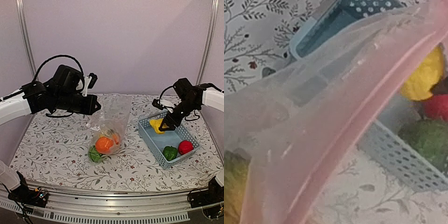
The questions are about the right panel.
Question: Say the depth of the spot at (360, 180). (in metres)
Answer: The spot at (360, 180) sits about 0.427 metres away.

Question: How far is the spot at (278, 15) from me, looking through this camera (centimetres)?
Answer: The depth is 46.5 centimetres.

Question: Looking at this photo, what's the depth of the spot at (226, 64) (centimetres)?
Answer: 39.9 centimetres.

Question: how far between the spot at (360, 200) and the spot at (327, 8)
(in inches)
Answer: Around 10.1 inches, point to point.

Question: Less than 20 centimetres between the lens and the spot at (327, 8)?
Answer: No.

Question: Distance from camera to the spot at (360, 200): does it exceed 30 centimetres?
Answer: Yes.

